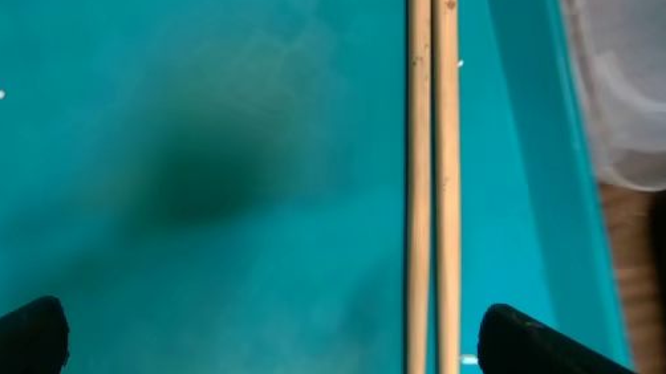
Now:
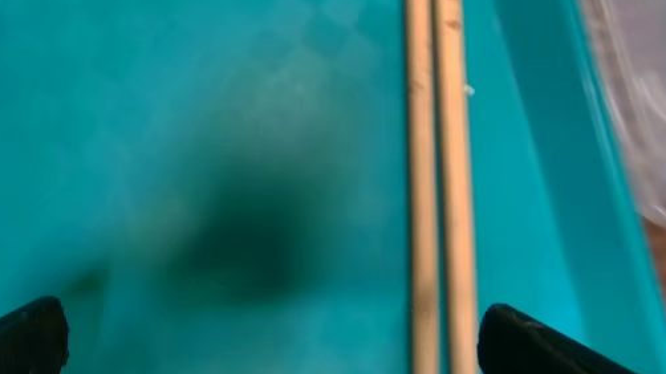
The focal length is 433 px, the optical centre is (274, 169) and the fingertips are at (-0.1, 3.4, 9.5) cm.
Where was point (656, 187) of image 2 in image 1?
[608, 150]
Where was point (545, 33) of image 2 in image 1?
[528, 15]
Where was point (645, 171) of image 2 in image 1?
[600, 136]
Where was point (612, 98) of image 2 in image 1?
[577, 73]
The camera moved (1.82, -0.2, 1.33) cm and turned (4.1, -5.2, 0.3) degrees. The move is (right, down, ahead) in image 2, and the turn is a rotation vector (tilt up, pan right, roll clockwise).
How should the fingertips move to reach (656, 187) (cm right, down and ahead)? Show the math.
Match in image 1: (608, 150)
Lens distortion: small
Corrected for the turn = (608, 150) rotated by (-4.1, 5.2, -0.3) degrees = (675, 179)
Shift in x = 675 − 656 = 19 px
Pixels from centre = 675 − 274 = 401 px
Depth = (focal length × move right − pixels from centre × move ahead) / shift = (433 × 1.82 − 401 × 1.33) / 19 = (788.06 − 533.33) / 19 = 254.73 / 19 = 13.4 cm
Right of the camera ≈ 12.0 cm
Down from the camera ≈ 0.6 cm
From the fingertips = (right, down, depth) − fingertips = (12.0, 0.6, 13.4) − (-0.1, 3.4, 9.5) = (12.1, -2.8, 3.9) cm
Would the fingertips close on that exact spot? no
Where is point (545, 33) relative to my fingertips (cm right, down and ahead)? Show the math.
Match in image 1: (528, 15)
Lens distortion: small
Corrected for the turn = (528, 15) rotated by (-4.1, 5.2, -0.3) degrees = (576, 40)
Shift in x = 576 − 545 = 31 px
Pixels from centre = 576 − 274 = 302 px
Depth = (focal length × move right − pixels from centre × move ahead) / shift = (433 × 1.82 − 302 × 1.33) / 31 = (788.06 − 401.66) / 31 = 386.4 / 31 = 12.5 cm
Right of the camera = (x − centre x) × depth / focal length = (545 − 274) × 12.5 / 433 = 7.8 cm
Down from the camera = (y − centre y) × depth / focal length = (33 − 169) × 12.5 / 433 = -3.9 cm
From the fingertips = (right, down, depth) − fingertips = (7.8, -3.9, 12.5) − (-0.1, 3.4, 9.5) = (7.9, -7.3, 3.0) cm
Would the fingertips close on that exact spot? no
